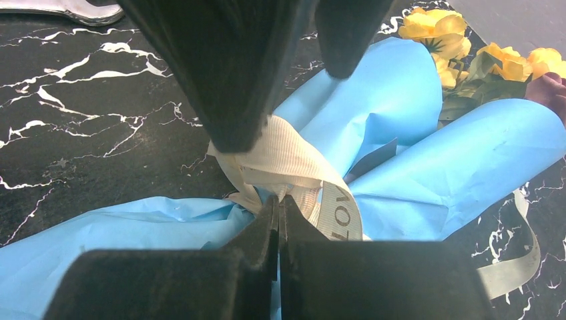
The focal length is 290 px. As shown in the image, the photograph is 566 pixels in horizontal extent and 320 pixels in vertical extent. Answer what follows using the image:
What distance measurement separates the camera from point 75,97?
7.97 inches

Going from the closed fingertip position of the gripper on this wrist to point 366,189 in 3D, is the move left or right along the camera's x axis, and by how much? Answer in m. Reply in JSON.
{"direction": "right", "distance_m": 0.055}

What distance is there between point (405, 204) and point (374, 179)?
0.027m

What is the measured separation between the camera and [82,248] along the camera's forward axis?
119 mm

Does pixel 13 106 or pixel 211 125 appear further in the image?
pixel 13 106

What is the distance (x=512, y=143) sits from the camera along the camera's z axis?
7.02 inches

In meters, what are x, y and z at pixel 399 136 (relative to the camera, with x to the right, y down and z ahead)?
(0.073, -0.017, 0.182)

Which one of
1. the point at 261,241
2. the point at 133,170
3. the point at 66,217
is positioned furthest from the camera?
the point at 133,170

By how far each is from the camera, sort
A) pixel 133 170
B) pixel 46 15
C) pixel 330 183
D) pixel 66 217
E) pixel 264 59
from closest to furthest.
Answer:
pixel 264 59 → pixel 330 183 → pixel 66 217 → pixel 133 170 → pixel 46 15

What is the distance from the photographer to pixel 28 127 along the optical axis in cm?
18.4

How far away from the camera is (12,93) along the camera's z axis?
19.0 cm

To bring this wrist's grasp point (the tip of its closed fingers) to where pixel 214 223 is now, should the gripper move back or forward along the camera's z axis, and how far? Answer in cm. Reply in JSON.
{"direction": "back", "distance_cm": 1.9}

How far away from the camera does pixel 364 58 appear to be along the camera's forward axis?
19.7cm

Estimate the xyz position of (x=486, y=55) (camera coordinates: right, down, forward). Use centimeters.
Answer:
(18.7, -9.9, 26.3)

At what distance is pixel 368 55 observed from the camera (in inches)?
7.85

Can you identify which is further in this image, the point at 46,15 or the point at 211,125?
the point at 46,15

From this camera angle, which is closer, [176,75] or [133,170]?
[176,75]

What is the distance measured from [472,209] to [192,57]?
0.199m

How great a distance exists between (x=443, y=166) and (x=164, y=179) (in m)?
0.178

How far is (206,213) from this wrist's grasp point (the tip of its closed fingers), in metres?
0.036

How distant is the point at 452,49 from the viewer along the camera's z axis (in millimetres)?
253

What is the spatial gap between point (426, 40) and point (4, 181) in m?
0.325

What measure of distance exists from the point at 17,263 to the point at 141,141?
0.105 metres

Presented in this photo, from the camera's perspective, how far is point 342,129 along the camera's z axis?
6.43 inches

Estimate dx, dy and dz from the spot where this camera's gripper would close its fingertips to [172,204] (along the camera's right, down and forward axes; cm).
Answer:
(-5.4, 0.5, 1.1)

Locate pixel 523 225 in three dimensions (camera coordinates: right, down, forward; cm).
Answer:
(25.4, 6.6, 30.3)
